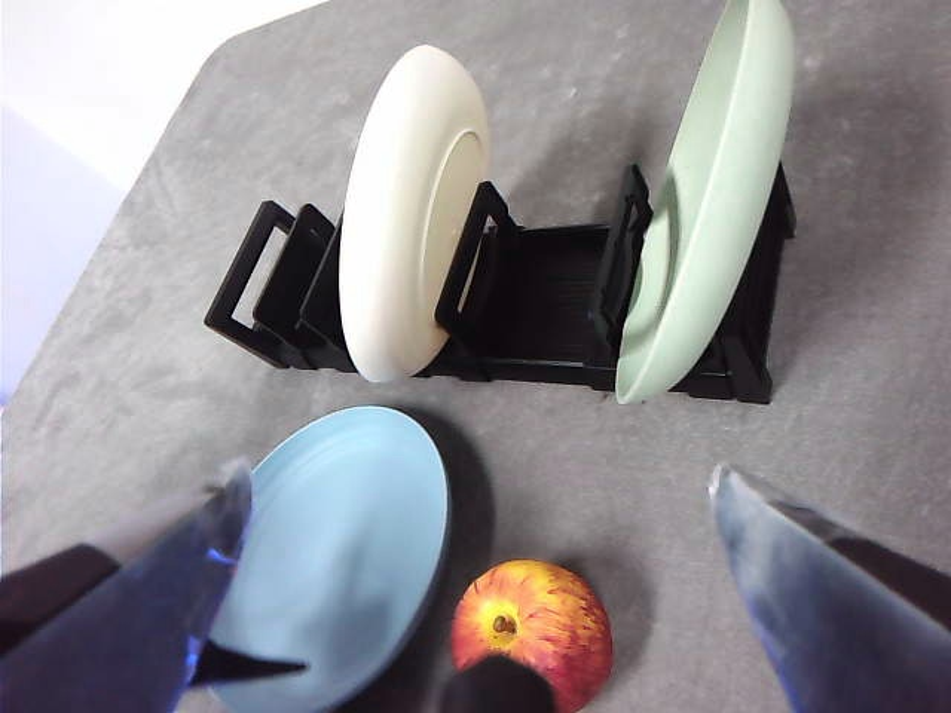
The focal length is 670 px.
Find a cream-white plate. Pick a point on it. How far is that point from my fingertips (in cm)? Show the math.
Where the fingertips would meet: at (486, 483), depth ≈ 13.4 cm
Cream-white plate: at (409, 208), depth ≈ 32.6 cm
Forward = object depth - fingertip depth = 32.6 - 13.4 = 19.2 cm
Right of the fingertips ≈ -3.8 cm
Down from the fingertips ≈ -9.7 cm
Total distance = √(forward² + right² + down²) = √(19.2² + (-3.8)² + (-9.7)²) = 21.8 cm
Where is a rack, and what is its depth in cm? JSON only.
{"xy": [543, 305], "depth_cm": 45.6}
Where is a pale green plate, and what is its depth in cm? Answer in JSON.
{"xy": [713, 195], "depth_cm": 22.9}
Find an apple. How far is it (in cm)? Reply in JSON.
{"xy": [535, 615], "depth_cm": 29.8}
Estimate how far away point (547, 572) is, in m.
0.314
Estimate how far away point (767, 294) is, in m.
0.371
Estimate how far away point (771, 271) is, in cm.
37.6
